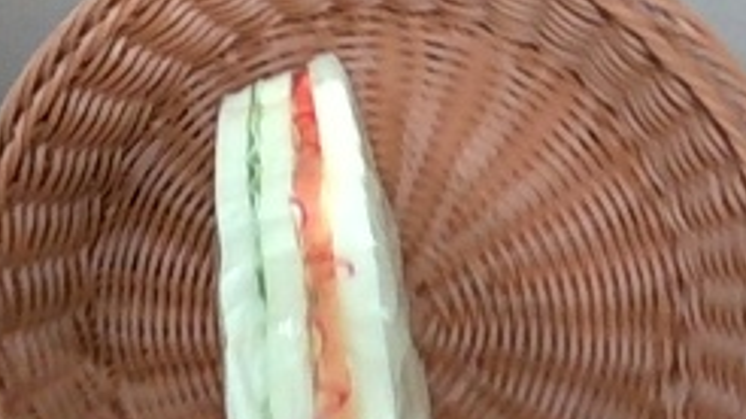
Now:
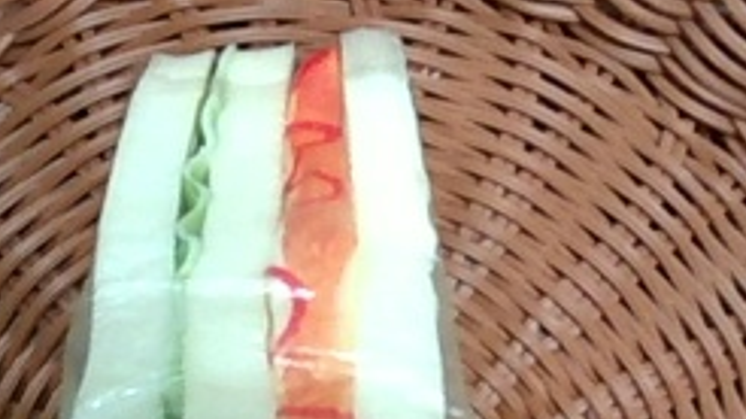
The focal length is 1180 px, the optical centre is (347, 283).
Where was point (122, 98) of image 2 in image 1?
[213, 122]
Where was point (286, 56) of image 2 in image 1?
[287, 79]
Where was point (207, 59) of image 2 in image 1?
[249, 91]
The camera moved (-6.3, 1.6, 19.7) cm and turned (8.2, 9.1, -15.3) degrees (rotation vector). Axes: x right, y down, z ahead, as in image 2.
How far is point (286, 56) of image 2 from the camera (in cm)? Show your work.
Same point in image 1: (287, 79)
Lens distortion: small
With the camera's turn undone = (287, 79) rotated by (-8.2, -9.1, 15.3) degrees = (135, 213)
Parallax in y = 213 - 56 = 157 px
Pixels from centre = 213 - 283 = -70 px
Depth = (focal length · move down - pixels from centre · move ahead) / parallax = (1180 · 1.6 - (-70) · 19.7) / 157 = (1888 - (-1379)) / 157 = 3267 / 157 = 20.8 cm
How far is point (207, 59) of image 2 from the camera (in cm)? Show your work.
Same point in image 1: (249, 91)
Lens distortion: small
With the camera's turn undone = (249, 91) rotated by (-8.2, -9.1, 15.3) degrees = (94, 213)
Parallax in y = 213 - 59 = 154 px
Pixels from centre = 213 - 283 = -70 px
Depth = (focal length · move down - pixels from centre · move ahead) / parallax = (1180 · 1.6 - (-70) · 19.7) / 154 = (1888 - (-1379)) / 154 = 3267 / 154 = 21.2 cm
